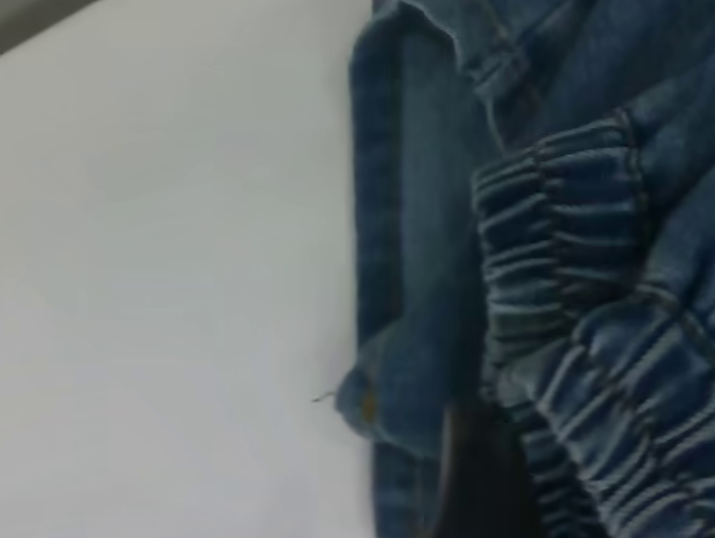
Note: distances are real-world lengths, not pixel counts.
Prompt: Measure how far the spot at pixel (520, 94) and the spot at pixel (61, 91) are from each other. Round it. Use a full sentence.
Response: distance from the spot at pixel (520, 94) to the spot at pixel (61, 91) is roughly 7 inches

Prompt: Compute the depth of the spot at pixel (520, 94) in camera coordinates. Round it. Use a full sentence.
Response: The depth at the spot at pixel (520, 94) is 12 inches.

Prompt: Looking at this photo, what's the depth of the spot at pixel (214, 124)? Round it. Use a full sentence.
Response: Looking through the camera, the spot at pixel (214, 124) is about 14 inches away.

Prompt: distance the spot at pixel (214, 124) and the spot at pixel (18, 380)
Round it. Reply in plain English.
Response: Straight-line distance, the spot at pixel (214, 124) to the spot at pixel (18, 380): 5 inches.

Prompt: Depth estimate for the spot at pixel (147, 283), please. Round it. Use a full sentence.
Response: The spot at pixel (147, 283) has a depth from the camera of 14 inches.

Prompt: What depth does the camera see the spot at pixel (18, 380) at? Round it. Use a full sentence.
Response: The depth of the spot at pixel (18, 380) is 14 inches.

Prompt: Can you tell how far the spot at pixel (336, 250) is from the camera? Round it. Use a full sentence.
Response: The spot at pixel (336, 250) appears at a camera distance of 13 inches.

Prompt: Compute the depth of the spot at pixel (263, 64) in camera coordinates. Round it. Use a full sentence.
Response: The distance between the camera and the spot at pixel (263, 64) comes out to 14 inches.

